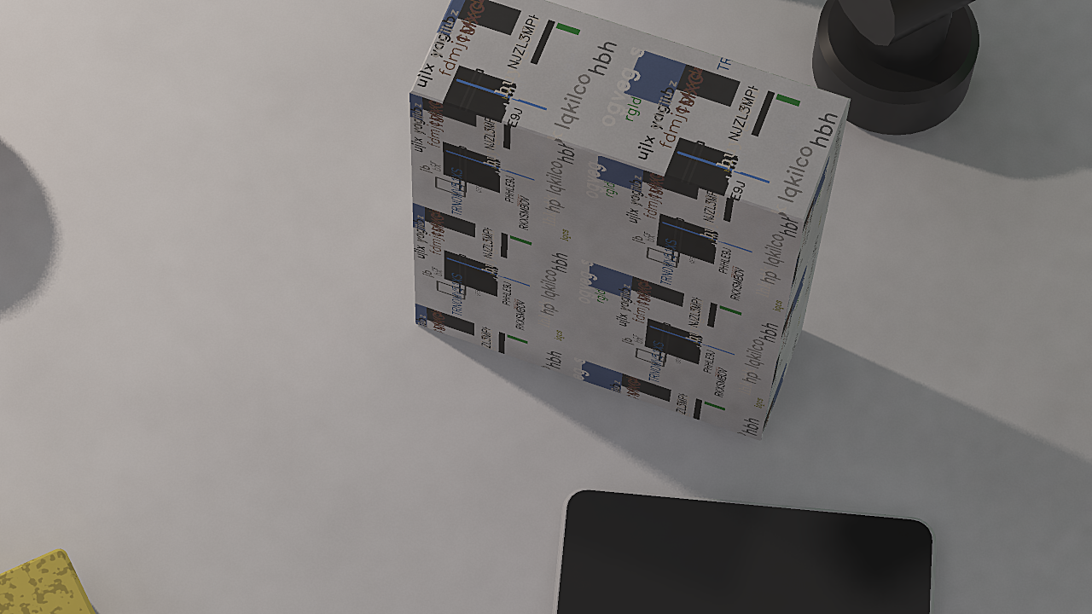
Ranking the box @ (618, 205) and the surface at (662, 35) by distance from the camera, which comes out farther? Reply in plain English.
Of the pair the box @ (618, 205) and the surface at (662, 35), the one farther out is the surface at (662, 35).

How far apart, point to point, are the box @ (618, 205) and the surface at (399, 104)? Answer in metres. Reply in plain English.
The distance separating the box @ (618, 205) and the surface at (399, 104) is roughly 0.23 meters.

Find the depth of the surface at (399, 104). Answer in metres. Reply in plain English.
The estimated depth of the surface at (399, 104) from the camera is 1.46 meters.

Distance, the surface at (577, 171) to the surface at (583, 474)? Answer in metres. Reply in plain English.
The surface at (583, 474) lies at a distance from the surface at (577, 171) of about 0.19 meters.

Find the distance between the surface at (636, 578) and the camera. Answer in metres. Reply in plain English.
Relative to the camera, the surface at (636, 578) sits at a depth of 1.34 meters.

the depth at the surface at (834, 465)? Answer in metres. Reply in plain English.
Measured from the camera, the surface at (834, 465) is 1.38 meters away.

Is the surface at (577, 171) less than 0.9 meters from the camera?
no

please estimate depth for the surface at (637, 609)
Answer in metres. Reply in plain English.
Relative to the camera, the surface at (637, 609) sits at a depth of 1.34 meters.

